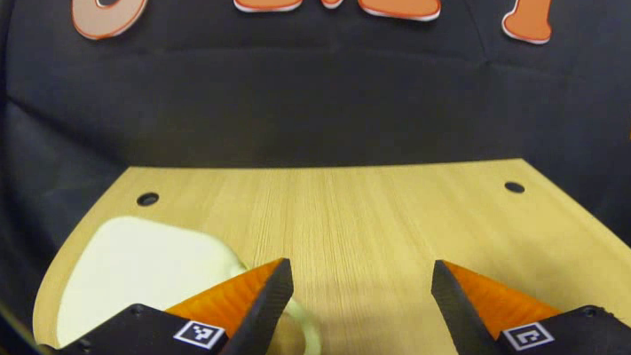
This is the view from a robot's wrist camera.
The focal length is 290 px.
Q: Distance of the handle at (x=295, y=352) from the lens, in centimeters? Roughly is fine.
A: Its depth is about 30 centimetres.
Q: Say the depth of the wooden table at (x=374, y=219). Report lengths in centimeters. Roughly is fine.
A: Approximately 53 centimetres.
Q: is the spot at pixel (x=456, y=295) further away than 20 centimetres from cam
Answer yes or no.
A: no
